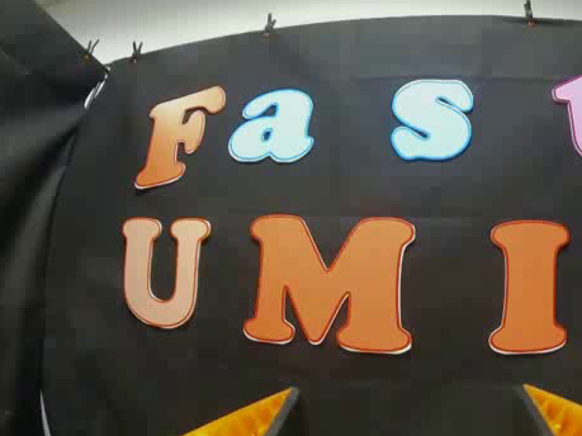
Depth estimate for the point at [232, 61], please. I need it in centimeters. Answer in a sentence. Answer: The point at [232, 61] sits 121.1 cm from the camera.
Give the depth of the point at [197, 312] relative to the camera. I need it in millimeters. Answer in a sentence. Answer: The depth of the point at [197, 312] is 895 mm.
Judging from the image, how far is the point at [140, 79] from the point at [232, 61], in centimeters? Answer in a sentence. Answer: Going straight from the point at [140, 79] to the point at [232, 61] covers 40.5 cm.
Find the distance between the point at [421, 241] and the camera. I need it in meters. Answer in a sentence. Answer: The estimated depth of the point at [421, 241] from the camera is 0.753 m.
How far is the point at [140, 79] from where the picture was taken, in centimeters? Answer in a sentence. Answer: The distance between the lens and the point at [140, 79] is 137.2 cm.
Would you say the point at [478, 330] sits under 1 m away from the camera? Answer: yes
